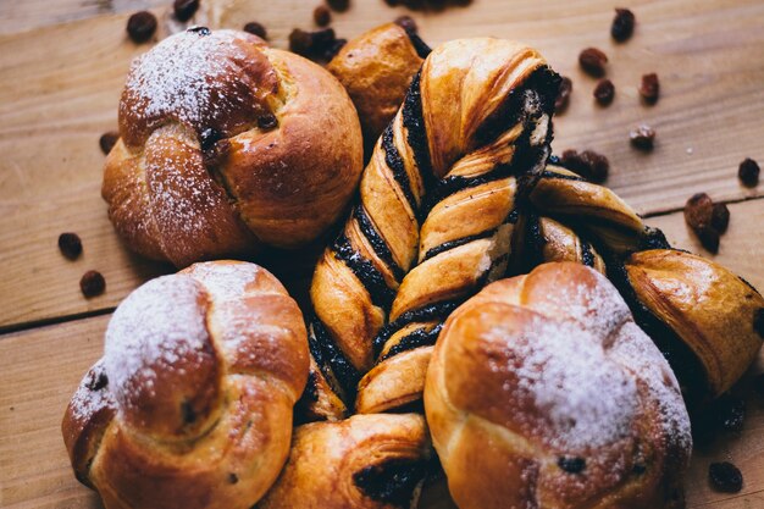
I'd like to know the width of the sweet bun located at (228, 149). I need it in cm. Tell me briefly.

The sweet bun located at (228, 149) is roughly 8 centimetres across.

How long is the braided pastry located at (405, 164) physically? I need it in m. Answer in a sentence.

The object referred to as the braided pastry located at (405, 164) is roughly 0.14 metres long.

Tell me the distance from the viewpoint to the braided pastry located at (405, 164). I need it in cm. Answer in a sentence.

The braided pastry located at (405, 164) appears at a camera distance of 36 centimetres.

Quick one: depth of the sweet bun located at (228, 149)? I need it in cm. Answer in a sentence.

The sweet bun located at (228, 149) is at a depth of 35 centimetres.

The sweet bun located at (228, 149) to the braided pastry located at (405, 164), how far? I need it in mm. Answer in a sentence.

The 3D distance between the sweet bun located at (228, 149) and the braided pastry located at (405, 164) comes to 57 millimetres.

